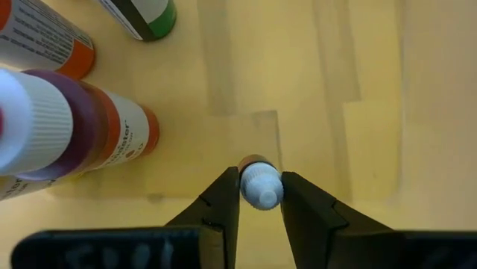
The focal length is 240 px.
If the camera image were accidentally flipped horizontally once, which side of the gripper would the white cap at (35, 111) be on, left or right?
right

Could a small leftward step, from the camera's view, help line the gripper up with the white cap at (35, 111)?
yes

